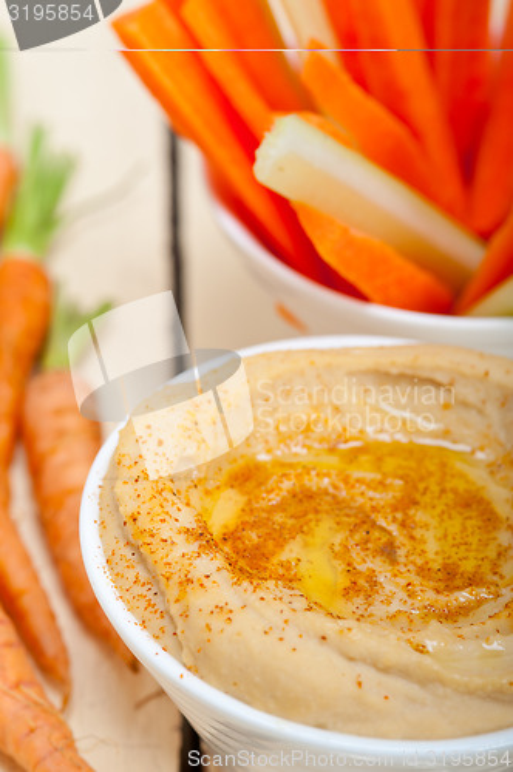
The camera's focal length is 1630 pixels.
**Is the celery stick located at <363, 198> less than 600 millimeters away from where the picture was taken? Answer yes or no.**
yes

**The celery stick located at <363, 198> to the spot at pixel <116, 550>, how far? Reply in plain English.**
approx 97 millimeters

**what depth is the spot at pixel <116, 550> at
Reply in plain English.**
Roughly 331 millimeters.

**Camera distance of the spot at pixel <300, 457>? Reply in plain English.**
About 349 millimeters from the camera.

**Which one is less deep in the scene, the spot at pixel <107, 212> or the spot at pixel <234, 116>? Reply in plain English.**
It's the spot at pixel <234, 116>.

